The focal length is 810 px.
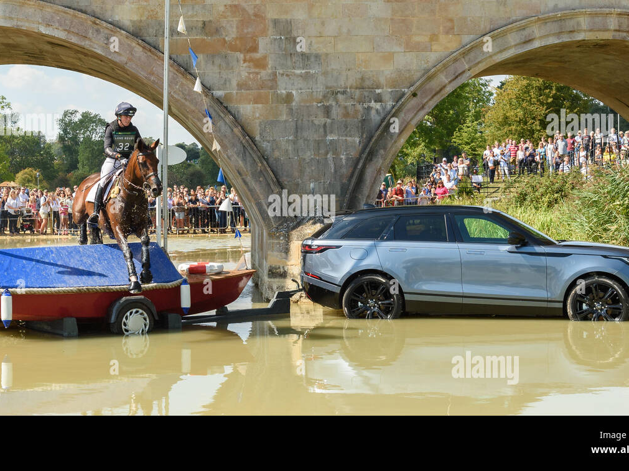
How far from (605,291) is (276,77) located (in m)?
5.94

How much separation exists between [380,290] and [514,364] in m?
3.05

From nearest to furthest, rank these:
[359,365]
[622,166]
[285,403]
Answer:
[285,403] < [359,365] < [622,166]

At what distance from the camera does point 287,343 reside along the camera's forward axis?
8.93 meters

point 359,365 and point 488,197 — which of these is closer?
point 359,365

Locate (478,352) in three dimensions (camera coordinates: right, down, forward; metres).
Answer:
(1.65, 1.18, 8.18)

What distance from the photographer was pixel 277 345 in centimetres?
882

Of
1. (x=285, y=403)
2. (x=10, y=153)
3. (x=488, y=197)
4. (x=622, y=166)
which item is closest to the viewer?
(x=285, y=403)

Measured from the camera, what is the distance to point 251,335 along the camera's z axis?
9.58 metres

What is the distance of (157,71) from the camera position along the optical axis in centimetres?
1264

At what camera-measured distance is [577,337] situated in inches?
358

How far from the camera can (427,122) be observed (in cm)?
4210

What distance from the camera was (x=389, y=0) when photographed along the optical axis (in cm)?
1297

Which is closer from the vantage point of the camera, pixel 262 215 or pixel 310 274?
pixel 310 274

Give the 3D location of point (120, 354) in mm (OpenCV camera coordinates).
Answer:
(-1988, 1220, 8251)

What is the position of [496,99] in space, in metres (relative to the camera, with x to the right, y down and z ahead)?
(9.95, -7.45, 44.48)

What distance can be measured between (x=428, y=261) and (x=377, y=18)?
4.71 meters

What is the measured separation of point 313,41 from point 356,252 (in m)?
4.13

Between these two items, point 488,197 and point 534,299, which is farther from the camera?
point 488,197

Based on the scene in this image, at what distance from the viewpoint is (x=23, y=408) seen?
6.08 metres

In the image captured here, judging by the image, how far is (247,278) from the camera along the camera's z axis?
1071cm

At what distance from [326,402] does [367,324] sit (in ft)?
13.0
